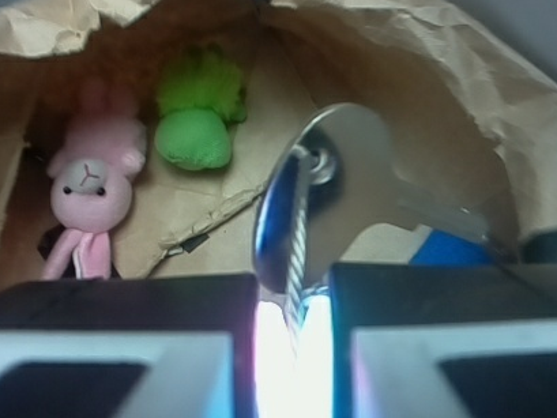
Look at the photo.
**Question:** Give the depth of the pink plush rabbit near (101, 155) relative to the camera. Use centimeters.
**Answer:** 21.8 cm from the camera.

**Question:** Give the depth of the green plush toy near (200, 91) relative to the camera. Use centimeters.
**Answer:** 22.2 cm from the camera.

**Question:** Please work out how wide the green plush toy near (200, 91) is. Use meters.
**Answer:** Somewhere near 0.043 m.

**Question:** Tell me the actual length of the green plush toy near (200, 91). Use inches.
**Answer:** It's 2.4 in long.

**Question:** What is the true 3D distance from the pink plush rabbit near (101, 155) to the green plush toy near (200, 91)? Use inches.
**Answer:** The distance is about 2.3 in.

